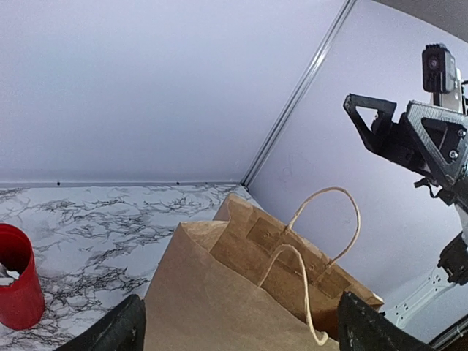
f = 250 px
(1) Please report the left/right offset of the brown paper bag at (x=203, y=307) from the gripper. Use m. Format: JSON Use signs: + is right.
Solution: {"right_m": -0.036}
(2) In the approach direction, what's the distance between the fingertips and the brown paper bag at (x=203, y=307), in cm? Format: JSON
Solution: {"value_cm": 8.6}
